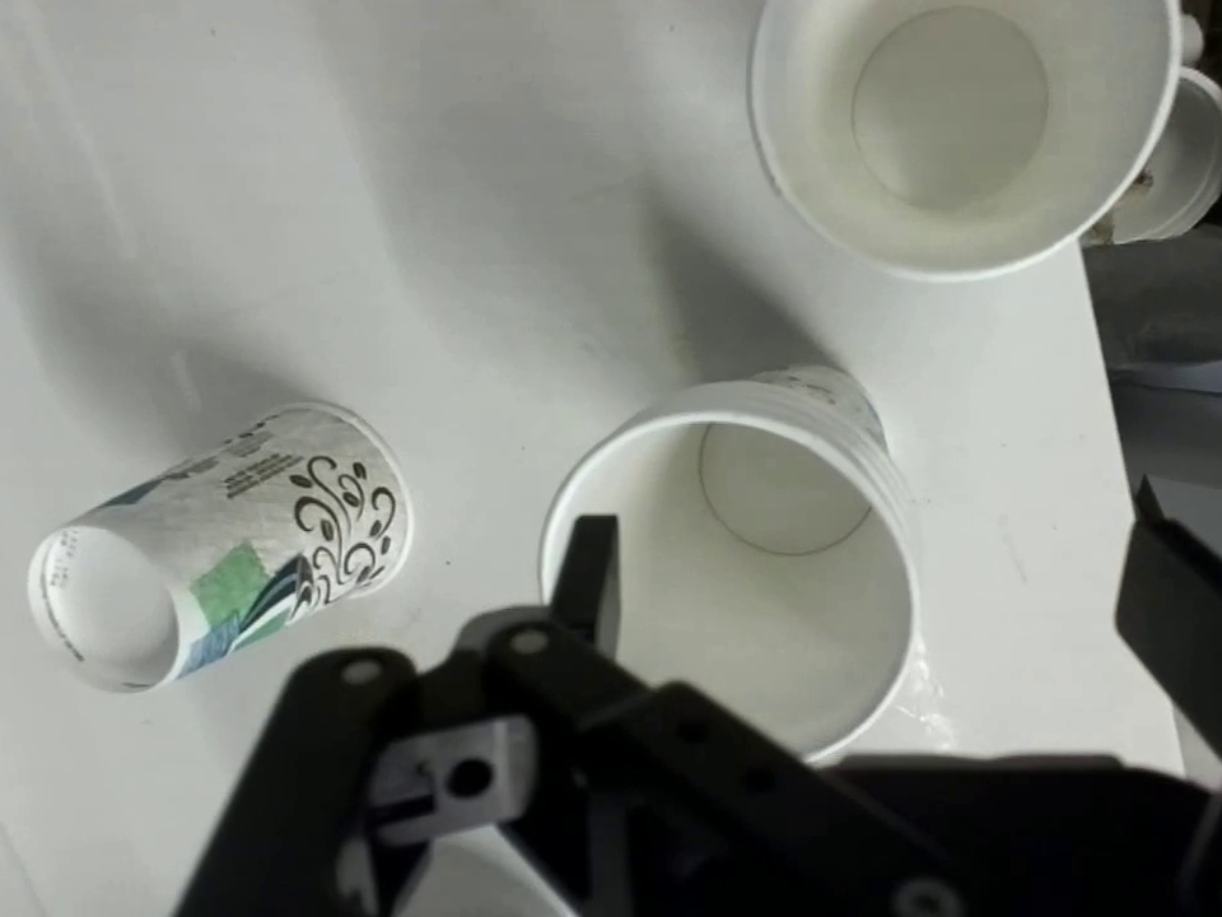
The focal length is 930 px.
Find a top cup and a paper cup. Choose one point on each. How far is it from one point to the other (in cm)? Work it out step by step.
Top cup: at (959, 119), depth ≈ 30.0 cm
Paper cup: at (262, 533), depth ≈ 32.4 cm
Offset in the image plane ≈ 27.1 cm
Depth offset = 32.4 − 30.0 = 2.4 cm
Total distance = √(offset in the image plane² + depth offset²) = √(27.1² + 2.4²) = 27.2 cm
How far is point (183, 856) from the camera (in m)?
0.485
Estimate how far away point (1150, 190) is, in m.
0.780
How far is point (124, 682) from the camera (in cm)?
30.8
